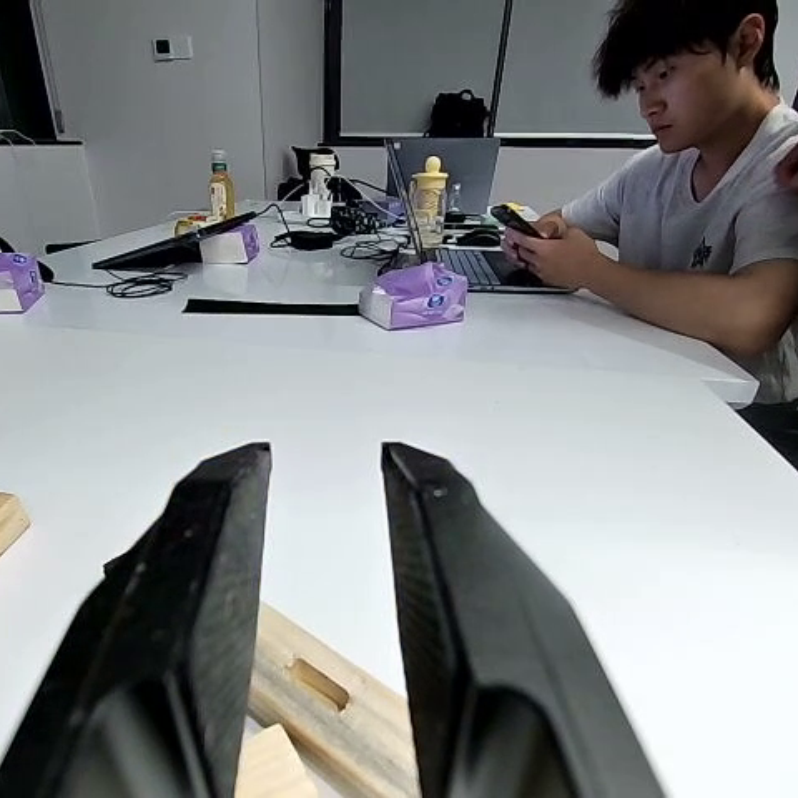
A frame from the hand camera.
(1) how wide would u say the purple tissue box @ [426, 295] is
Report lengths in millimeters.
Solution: About 74 millimeters across.
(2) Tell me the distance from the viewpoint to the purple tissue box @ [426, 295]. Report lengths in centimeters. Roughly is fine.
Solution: 63 centimeters from the camera.
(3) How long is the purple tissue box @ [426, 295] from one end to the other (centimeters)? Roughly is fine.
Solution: Estimated 14 centimeters.
